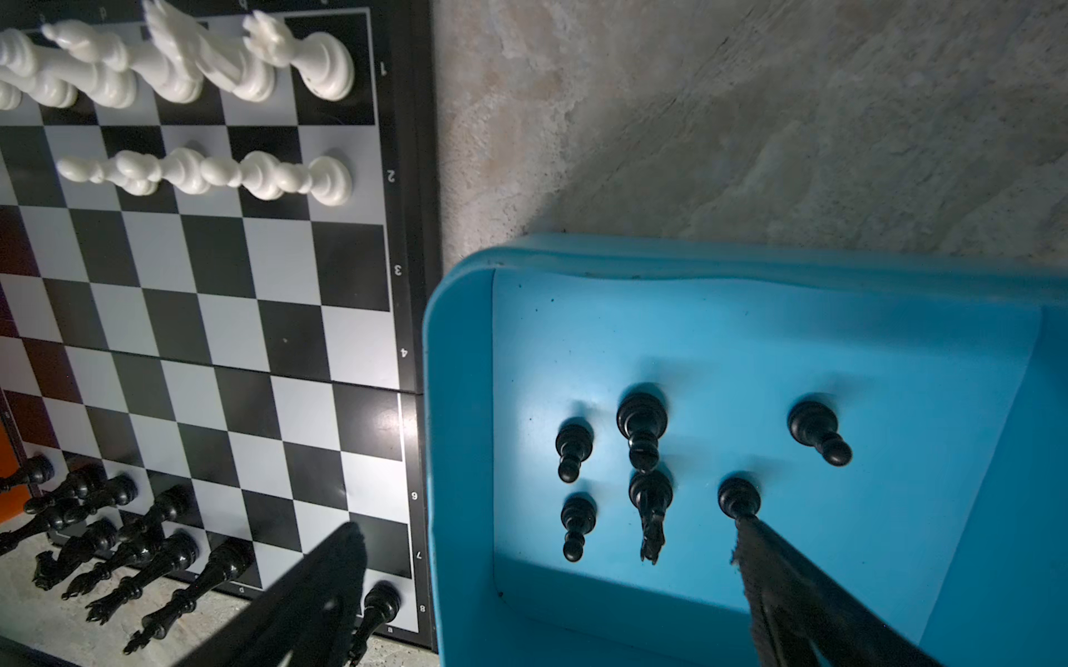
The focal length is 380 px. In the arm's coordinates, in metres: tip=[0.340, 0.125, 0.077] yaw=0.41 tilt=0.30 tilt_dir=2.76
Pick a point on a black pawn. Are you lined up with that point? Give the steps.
Black pawn: at (738, 496)
Spot straight below the gripper: (578, 413)
Error right in the picture ≈ 0.064 m
Error up in the picture ≈ -0.024 m
Picture right, in the arm's axes = (cos(yaw), sin(yaw)) = (cos(0.41), sin(0.41)) = (0.917, 0.399)
Picture up, in the arm's axes = (-sin(yaw), cos(yaw)) = (-0.399, 0.917)
Move = error right * picture right + error up * picture up = 0.064 * (0.917, 0.399) + (-0.024) * (-0.399, 0.917) = (0.068, 0.004) m
Target = tip + move = (0.340, 0.125) + (0.068, 0.004) = (0.408, 0.129) m
Length of the move = sqrt(0.068^2 + 0.004^2) = 0.068 m
Lined up (within 0.02 m)? 0.068 >= 0.02, so no
